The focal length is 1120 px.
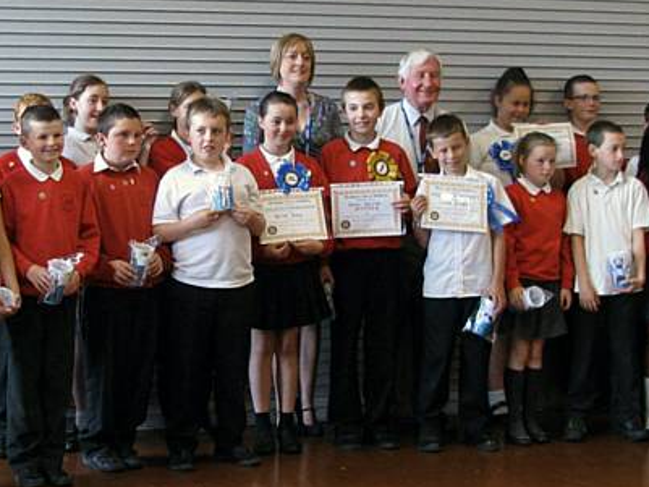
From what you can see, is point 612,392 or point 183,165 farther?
point 612,392

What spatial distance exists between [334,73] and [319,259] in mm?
1210

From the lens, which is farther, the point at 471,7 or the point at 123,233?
the point at 471,7

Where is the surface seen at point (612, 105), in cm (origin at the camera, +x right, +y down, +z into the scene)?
(155, -74, 608)

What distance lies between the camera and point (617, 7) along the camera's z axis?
604 centimetres

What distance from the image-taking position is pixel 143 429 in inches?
214

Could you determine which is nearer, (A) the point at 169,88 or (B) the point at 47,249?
(B) the point at 47,249

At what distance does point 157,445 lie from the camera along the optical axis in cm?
509

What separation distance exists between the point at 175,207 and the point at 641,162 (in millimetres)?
2409

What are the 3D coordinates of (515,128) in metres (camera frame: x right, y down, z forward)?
(0.94, -0.57, 5.55)

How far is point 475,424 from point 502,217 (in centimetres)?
93

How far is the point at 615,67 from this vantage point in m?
6.07

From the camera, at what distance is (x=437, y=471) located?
460 cm

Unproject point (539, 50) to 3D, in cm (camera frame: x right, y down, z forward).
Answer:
(114, -102, 595)

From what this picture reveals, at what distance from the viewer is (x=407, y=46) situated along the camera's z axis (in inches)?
227

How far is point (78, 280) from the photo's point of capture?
13.7 feet

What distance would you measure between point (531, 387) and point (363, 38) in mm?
1940

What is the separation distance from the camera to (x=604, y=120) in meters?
5.70

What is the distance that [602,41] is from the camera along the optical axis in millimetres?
6045

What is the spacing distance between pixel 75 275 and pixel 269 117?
111 centimetres

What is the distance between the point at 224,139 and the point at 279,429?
1.32 metres
